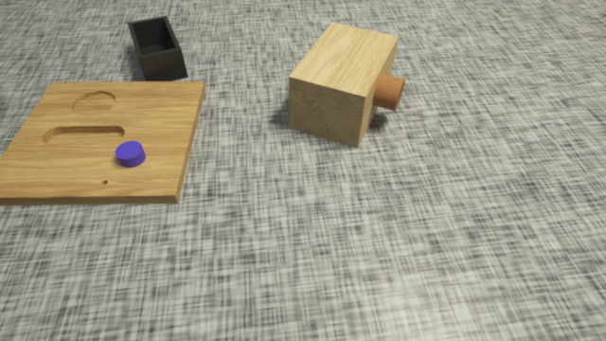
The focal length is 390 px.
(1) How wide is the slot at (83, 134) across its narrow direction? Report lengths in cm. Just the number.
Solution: 2.6
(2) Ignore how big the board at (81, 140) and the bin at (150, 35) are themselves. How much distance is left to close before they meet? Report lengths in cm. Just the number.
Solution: 0.5
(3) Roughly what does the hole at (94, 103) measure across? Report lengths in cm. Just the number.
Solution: 4.3
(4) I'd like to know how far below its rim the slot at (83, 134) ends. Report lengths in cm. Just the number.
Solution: 0.9
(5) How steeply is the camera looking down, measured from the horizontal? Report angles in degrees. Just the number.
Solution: 48
